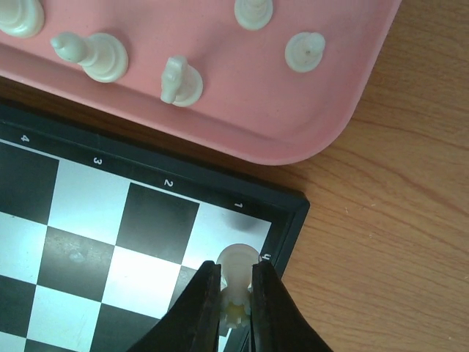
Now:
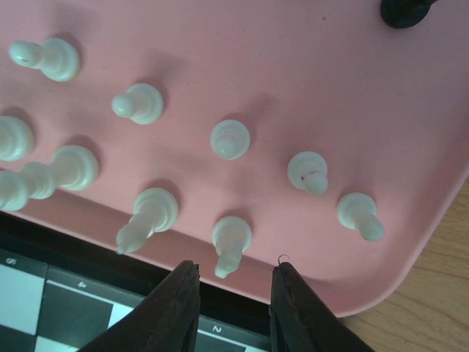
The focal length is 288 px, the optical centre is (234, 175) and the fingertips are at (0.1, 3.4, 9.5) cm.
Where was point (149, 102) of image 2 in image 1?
out of view
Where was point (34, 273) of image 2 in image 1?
out of view
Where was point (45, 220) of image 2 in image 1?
out of view
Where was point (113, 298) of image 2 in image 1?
[58, 153]
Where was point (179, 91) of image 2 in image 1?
out of view
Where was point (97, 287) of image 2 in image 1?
[41, 141]
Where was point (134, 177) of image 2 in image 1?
[81, 25]
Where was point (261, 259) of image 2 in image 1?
[214, 115]
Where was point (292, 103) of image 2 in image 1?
out of view
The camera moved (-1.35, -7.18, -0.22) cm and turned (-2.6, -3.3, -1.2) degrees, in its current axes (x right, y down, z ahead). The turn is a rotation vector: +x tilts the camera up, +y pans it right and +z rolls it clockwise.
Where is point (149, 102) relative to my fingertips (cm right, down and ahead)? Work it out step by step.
Same point in image 1: out of view, so can't triangulate
Estimated depth: about 10.9 cm
Right of the camera = (x - centre x) * depth / focal length = (149 - 234) * 10.9 / 288 = -3.2 cm
Down from the camera = (y - centre y) * depth / focal length = (102 - 175) * 10.9 / 288 = -2.8 cm
From the fingertips = (right, down, depth) - fingertips = (-3.2, -2.8, 10.9) - (0.1, 3.4, 9.5) = (-3.3, -6.2, 1.4) cm
Is that point where the fingertips would close? no
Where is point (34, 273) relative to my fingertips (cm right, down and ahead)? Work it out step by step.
Same point in image 1: out of view, so can't triangulate
Estimated depth: about 12.7 cm
Right of the camera: about -9.0 cm
Down from the camera: about 4.4 cm
From the fingertips = (right, down, depth) - fingertips = (-9.0, 4.4, 12.7) - (0.1, 3.4, 9.5) = (-9.1, 1.0, 3.2) cm
Is that point where the fingertips would close? no
